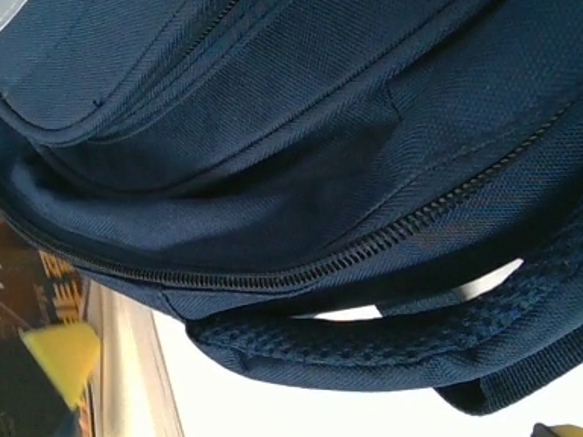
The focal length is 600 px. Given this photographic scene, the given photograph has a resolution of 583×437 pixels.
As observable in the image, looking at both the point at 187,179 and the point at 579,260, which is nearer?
the point at 579,260

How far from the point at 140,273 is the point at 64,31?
0.250ft

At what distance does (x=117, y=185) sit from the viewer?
0.629ft

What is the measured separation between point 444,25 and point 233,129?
0.061 m

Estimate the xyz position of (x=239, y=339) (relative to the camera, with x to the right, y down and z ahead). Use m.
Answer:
(-0.015, 0.034, 0.167)

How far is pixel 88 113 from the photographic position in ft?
0.557

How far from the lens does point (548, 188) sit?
0.127 meters

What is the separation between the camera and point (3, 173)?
214mm

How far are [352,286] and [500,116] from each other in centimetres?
5.4

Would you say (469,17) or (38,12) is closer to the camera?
(469,17)

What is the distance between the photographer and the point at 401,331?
0.468ft

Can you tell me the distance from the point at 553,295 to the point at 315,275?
5.2 centimetres

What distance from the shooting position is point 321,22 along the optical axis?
137 mm

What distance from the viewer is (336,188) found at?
0.147 m

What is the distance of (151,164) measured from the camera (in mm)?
181

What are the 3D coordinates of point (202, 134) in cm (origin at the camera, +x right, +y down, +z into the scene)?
(-2.5, -2.3, 16.6)

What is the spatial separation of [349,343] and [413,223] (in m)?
0.037

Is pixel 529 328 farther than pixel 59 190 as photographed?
No

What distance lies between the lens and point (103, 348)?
0.308m

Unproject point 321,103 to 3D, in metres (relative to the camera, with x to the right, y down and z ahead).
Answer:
(0.007, -0.027, 0.143)
